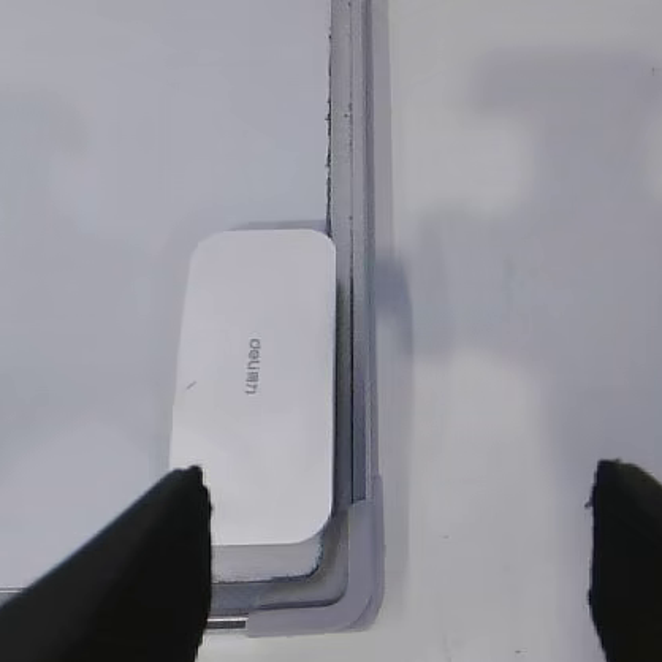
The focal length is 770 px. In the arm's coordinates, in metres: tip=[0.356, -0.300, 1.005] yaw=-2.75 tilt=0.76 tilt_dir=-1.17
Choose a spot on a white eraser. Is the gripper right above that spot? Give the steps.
White eraser: pixel (254, 379)
Going straight down, the gripper lands at: (396, 578)
Offset right in the image ≈ -0.054 m
Offset up in the image ≈ 0.072 m
Image right, in the arm's axes = (cos(yaw), sin(yaw)) = (cos(-2.75), sin(-2.75)) = (-0.924, -0.382)
Image up, in the arm's axes = (-sin(yaw), cos(yaw)) = (0.382, -0.924)
Move = offset right × image right + offset up × image up = -0.054 × (-0.924, -0.382) + 0.072 × (0.382, -0.924) = (0.077, -0.046) m
New position = tip + move = (0.356, -0.300) + (0.077, -0.046) = (0.433, -0.346) m
Length of the move = √(0.077² + (-0.046)²) = 0.090 m
Lined up (within 0.02 m)? 0.090 ≥ 0.02, so no
